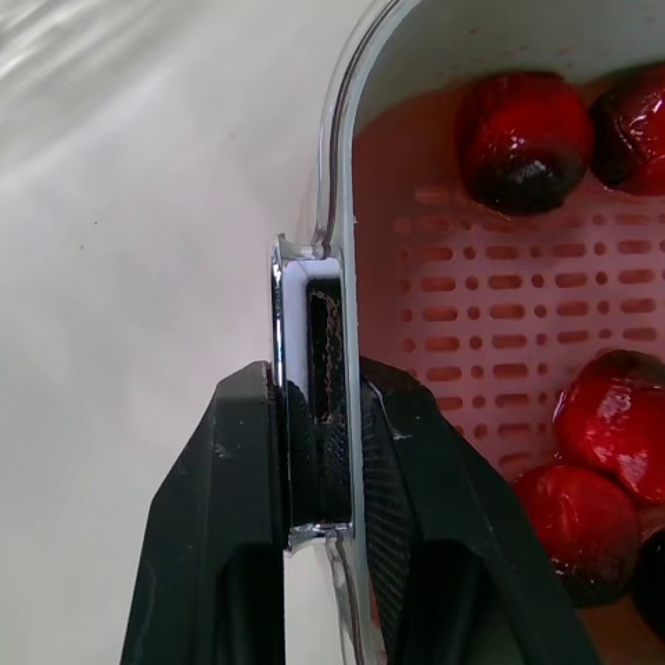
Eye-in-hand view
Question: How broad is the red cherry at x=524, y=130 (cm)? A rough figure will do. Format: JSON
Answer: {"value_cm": 3}

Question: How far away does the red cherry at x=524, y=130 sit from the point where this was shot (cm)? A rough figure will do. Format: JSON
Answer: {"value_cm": 11}

